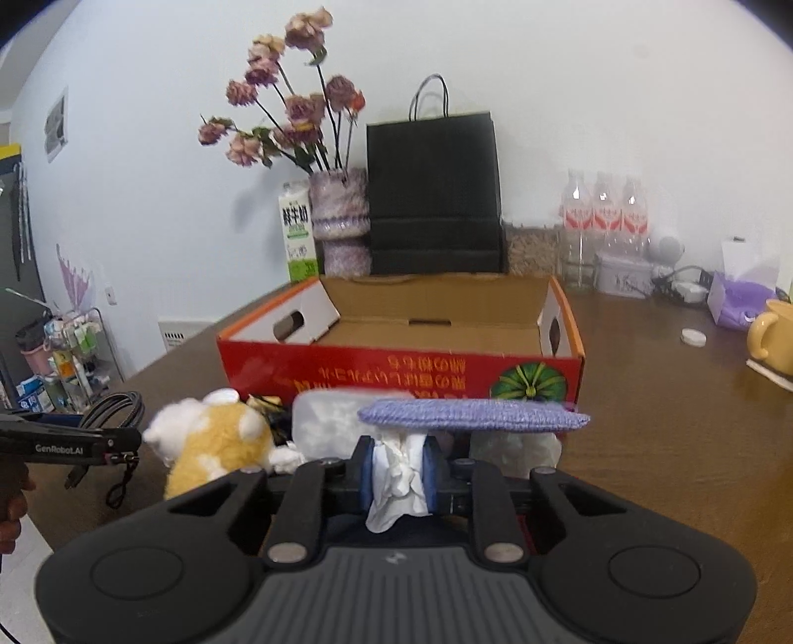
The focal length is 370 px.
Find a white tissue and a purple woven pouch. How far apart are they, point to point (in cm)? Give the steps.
White tissue: at (397, 488), depth ~ 12.3 cm
Purple woven pouch: at (427, 414), depth ~ 13.4 cm
Gap in the image plane ~ 2.7 cm
Depth gap = 13.4 - 12.3 = 1.1 cm
Distance = sqrt(gap in the image plane**2 + depth gap**2) = sqrt(2.7**2 + 1.1**2) = 2.9 cm
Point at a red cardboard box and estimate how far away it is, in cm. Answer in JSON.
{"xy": [433, 336], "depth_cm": 46.4}
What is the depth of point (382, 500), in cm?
12.3
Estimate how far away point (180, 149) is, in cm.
87.5
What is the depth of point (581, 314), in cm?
50.1
